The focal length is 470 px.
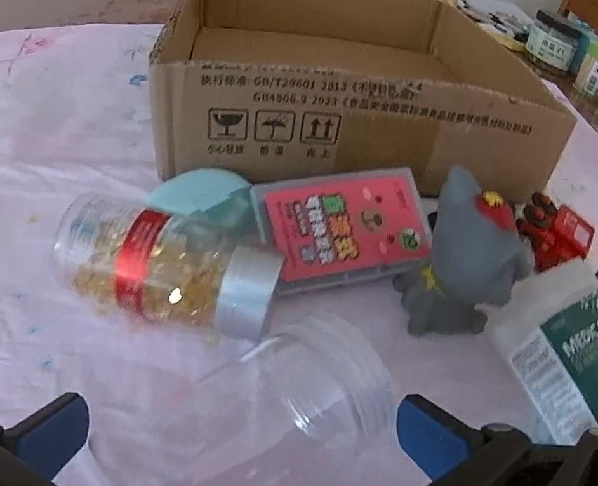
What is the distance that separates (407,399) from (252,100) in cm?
15.9

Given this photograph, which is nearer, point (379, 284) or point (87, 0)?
point (379, 284)

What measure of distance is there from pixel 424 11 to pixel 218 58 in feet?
0.724

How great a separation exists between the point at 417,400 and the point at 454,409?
71 mm

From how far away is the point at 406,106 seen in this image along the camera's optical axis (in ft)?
0.777

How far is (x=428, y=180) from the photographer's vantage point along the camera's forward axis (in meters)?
0.274

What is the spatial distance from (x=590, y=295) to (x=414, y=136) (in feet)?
0.408

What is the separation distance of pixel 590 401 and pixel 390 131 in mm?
166

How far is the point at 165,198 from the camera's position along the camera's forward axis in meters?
0.225

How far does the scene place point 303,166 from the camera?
0.853ft

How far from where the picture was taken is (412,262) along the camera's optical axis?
0.228 metres

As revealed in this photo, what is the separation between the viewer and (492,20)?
0.660 m

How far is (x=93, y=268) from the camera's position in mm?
174

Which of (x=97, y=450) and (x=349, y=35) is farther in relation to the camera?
(x=349, y=35)

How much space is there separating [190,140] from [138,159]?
0.054m

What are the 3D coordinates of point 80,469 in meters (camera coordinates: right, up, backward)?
(-0.078, -0.082, -0.144)

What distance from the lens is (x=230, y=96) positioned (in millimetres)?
223

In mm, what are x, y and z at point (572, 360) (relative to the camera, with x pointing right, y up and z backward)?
(117, -46, -172)

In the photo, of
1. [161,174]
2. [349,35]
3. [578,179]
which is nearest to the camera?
[161,174]

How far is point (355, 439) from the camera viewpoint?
173mm

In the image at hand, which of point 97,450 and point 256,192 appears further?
point 256,192

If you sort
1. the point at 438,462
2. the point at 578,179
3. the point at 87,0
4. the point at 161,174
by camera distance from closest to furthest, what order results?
the point at 438,462, the point at 161,174, the point at 578,179, the point at 87,0

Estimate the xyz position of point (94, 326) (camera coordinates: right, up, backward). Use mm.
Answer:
(-88, -35, -189)
